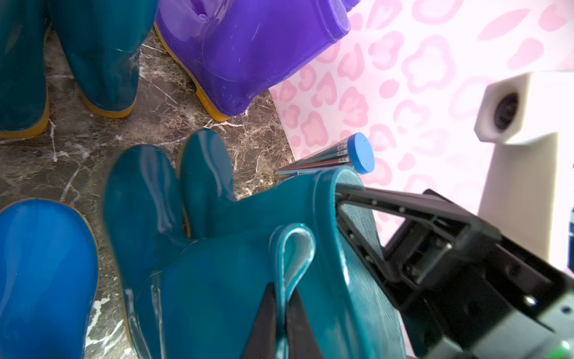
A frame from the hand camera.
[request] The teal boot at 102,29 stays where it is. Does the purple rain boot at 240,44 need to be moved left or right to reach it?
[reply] left
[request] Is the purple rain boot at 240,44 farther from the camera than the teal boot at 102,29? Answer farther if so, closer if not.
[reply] farther
